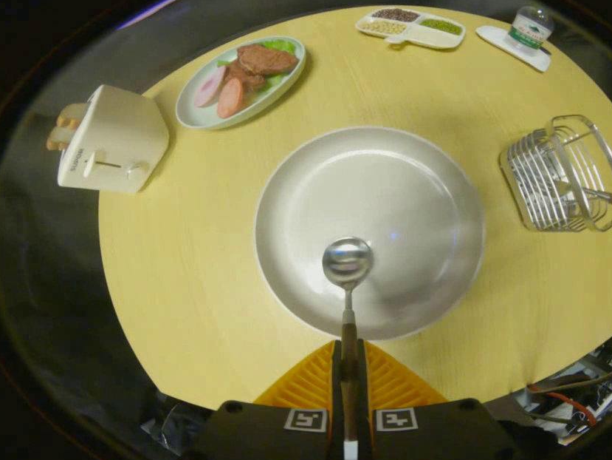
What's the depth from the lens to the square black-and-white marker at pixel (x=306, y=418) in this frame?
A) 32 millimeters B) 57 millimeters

B)

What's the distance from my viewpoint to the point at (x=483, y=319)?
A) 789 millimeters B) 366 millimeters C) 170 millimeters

C)

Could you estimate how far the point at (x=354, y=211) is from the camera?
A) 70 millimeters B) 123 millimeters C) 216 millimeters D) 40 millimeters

C)

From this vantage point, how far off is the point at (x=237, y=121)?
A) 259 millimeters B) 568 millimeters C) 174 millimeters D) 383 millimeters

A)

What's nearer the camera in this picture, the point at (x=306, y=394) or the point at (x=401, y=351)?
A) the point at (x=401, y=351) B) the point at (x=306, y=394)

B)

